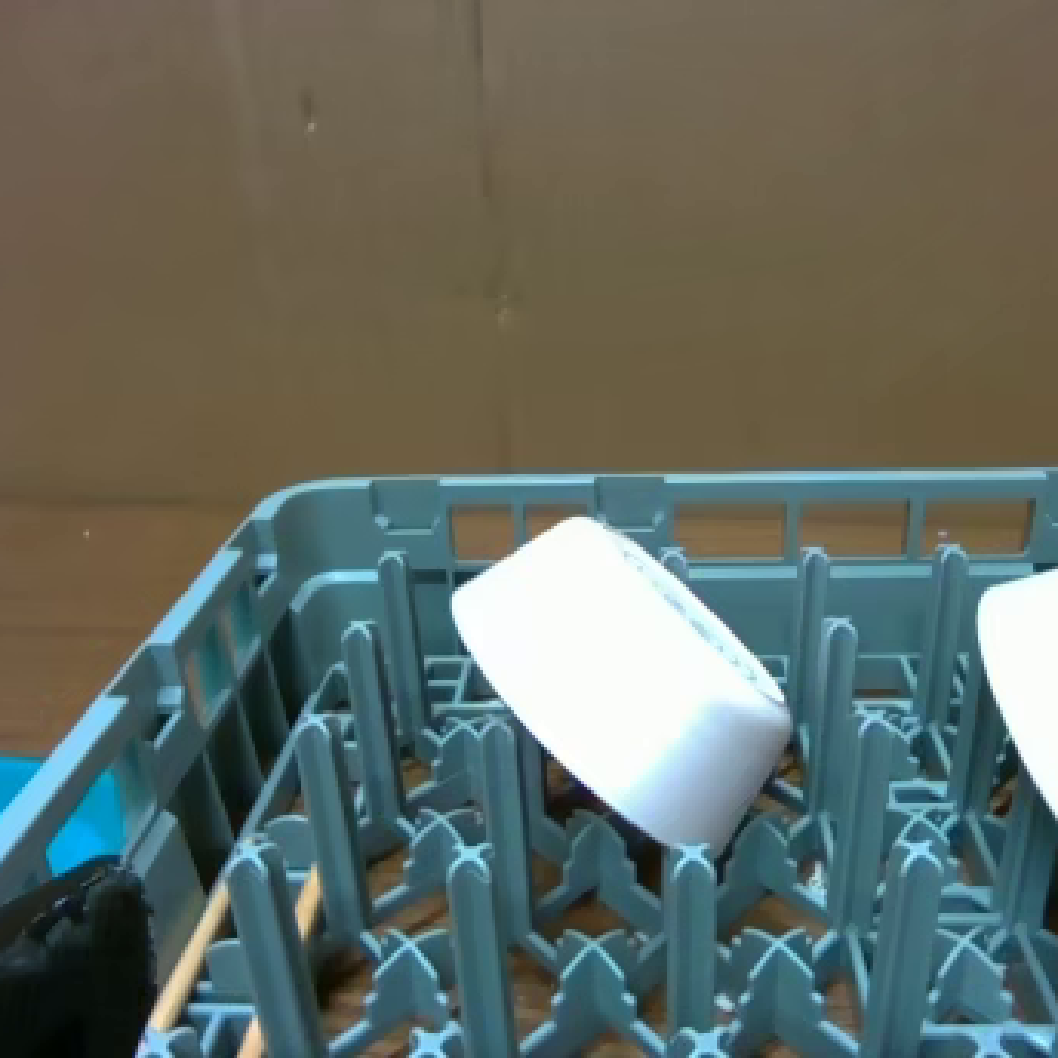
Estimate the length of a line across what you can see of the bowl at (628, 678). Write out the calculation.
True span ≈ 10.2 cm
Opposite edges: (506, 556), (751, 802)
Span in the image = √((751 - 506)² + (802 - 556)²) = 347 px
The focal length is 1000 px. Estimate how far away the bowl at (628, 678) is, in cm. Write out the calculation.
Distance from the camera = focal length · true span / span in the image = 1000 · 10.2 / 347 = 29.4 cm
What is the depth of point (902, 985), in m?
0.24
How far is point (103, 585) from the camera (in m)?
0.57
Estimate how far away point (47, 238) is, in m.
0.60
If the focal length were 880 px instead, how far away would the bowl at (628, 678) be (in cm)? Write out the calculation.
Distance from the camera = focal length · true span / span in the image = 880 · 10.2 / 347 = 25.9 cm
